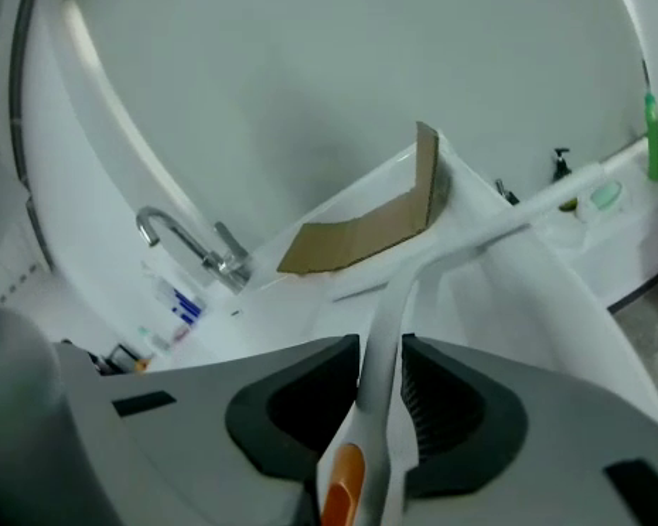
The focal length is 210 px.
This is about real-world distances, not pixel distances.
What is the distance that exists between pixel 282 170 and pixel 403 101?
0.357 m

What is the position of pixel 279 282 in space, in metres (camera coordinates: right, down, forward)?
(-0.086, 0.034, 0.383)

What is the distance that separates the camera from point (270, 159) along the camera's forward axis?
1.756 feet

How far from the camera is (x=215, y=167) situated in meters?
0.596

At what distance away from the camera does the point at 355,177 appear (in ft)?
1.672

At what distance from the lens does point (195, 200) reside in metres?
0.704

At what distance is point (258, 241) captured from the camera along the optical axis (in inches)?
29.59

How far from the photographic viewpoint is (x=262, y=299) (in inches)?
15.52

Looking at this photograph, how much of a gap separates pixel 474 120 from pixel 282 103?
45.9 cm

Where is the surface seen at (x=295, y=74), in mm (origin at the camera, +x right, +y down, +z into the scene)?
(-100, -416, 378)

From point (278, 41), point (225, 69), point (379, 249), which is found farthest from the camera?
point (225, 69)

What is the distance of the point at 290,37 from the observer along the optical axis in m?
0.323

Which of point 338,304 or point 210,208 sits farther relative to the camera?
point 210,208

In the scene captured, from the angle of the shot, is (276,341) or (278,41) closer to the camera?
(276,341)

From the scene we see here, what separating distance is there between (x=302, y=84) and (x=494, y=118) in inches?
17.92

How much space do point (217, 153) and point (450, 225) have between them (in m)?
0.655

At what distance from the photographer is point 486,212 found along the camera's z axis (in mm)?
134

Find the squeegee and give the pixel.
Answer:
(412,263)
